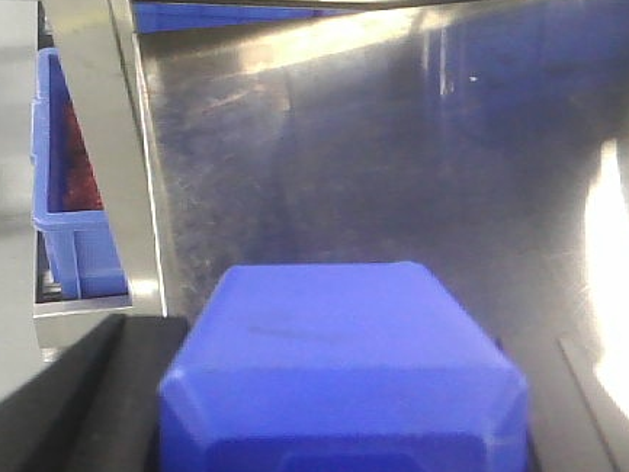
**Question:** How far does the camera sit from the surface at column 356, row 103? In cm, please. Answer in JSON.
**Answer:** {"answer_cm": 53.1}

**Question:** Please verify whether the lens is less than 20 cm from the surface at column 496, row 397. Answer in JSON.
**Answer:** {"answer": true}

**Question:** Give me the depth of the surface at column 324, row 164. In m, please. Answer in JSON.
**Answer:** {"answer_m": 0.486}

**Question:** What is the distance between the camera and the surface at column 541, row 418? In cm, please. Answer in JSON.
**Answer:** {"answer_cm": 9.0}

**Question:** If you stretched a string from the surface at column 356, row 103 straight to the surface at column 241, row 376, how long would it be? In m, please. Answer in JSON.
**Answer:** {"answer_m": 0.466}

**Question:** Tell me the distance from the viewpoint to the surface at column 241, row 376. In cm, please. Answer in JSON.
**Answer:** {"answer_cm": 8.1}

